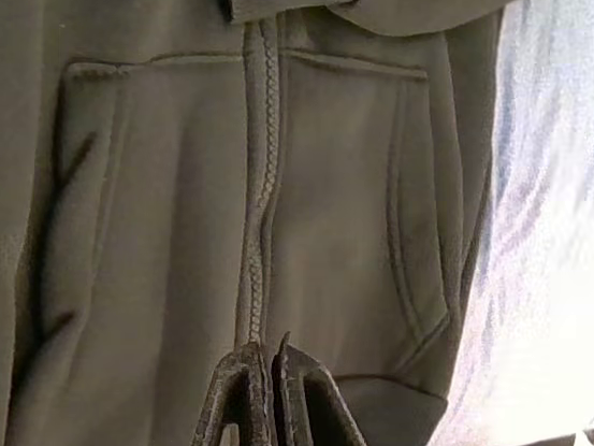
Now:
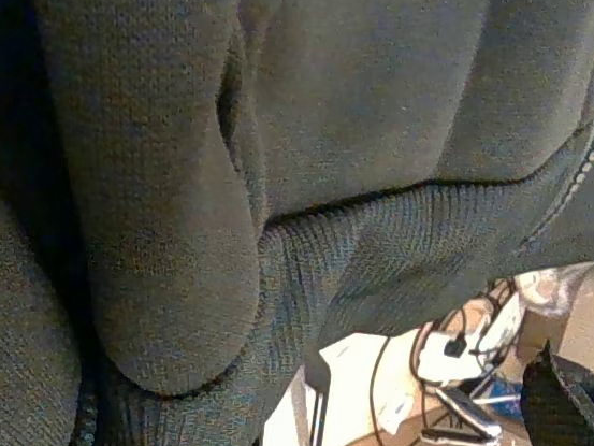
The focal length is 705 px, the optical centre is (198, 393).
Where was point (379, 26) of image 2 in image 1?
[89, 436]
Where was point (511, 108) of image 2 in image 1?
out of view
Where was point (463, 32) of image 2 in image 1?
[141, 426]
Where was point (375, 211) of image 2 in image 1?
out of view
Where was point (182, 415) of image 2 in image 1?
out of view
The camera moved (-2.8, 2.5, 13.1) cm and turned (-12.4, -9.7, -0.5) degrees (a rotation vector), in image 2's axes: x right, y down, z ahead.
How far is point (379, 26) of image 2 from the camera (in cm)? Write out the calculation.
Same point in image 1: (89, 436)
Lens distortion: small
With the camera's turn undone = (89, 436) rotated by (12.4, 9.7, 0.5) degrees = (209, 282)
Parallax in y = 282 - 26 = 256 px
Pixels from centre = 282 - 393 = -111 px
Depth = (focal length * move down - pixels from centre * move ahead) / parallax = (705 * 2.5 - (-111) * 13.1) / 256 = (1762.5 - (-1454.1)) / 256 = 3216.6 / 256 = 12.6 cm
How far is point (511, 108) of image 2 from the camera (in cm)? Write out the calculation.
Same point in image 1: out of view, so can't triangulate
Depth ~ 14.9 cm
